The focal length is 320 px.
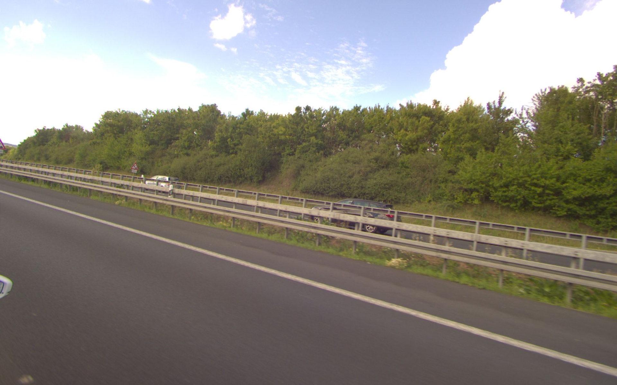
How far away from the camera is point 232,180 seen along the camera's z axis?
138 feet

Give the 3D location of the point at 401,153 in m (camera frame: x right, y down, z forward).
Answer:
(11.15, -5.56, 38.79)

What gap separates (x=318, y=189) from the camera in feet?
113

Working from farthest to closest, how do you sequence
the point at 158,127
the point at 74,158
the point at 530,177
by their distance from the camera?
the point at 74,158 > the point at 158,127 > the point at 530,177

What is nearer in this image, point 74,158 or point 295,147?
point 295,147

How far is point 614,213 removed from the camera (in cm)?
2197

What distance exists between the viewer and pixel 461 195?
91.1 ft

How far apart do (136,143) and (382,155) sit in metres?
44.6

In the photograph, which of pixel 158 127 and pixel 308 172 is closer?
pixel 308 172

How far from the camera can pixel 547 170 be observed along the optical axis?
77.2 ft

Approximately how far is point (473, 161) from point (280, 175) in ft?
73.1

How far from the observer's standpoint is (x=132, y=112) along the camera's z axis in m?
64.5

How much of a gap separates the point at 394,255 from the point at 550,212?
74.1 ft

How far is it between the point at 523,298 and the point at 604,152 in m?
22.6

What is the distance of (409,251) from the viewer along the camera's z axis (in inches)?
343

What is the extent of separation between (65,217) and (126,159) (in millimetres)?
52299

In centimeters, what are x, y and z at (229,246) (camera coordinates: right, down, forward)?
(-214, 117, 847)

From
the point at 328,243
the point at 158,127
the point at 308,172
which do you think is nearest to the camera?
the point at 328,243

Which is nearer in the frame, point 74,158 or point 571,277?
point 571,277

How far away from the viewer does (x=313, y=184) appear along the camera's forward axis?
3465cm

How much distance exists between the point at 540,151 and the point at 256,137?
29.9 metres

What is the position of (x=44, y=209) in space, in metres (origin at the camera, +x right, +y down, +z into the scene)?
(-8.91, 0.27, 10.65)

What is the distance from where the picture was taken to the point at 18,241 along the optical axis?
6043 mm
